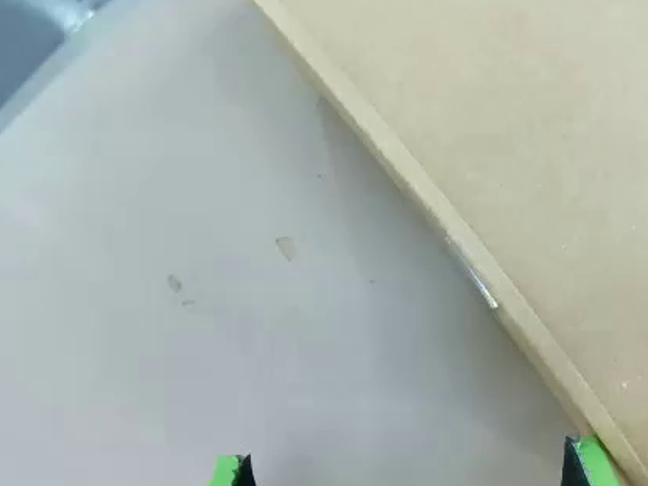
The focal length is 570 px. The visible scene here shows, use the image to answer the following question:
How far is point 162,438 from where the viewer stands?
259mm

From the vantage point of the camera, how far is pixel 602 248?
0.384ft

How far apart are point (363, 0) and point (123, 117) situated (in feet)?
0.66

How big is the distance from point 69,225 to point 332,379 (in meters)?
0.17

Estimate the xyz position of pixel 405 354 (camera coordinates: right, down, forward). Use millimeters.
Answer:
(35, 48, 237)

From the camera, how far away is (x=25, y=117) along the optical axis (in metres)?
0.33

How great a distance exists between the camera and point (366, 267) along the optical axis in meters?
0.25

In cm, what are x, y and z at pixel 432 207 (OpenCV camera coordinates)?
(2.8, -0.9, 14.4)

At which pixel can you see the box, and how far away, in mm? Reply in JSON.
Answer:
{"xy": [612, 140], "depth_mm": 113}

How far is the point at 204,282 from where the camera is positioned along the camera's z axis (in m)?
0.27

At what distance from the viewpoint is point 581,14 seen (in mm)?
114

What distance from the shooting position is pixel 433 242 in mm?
245

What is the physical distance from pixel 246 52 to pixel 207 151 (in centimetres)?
5.9

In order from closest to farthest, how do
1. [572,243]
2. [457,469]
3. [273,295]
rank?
[572,243], [457,469], [273,295]

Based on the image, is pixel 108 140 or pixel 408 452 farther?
pixel 108 140

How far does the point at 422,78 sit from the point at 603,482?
107mm

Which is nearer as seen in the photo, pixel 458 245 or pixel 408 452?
pixel 458 245

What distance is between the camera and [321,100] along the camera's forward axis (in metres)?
0.28
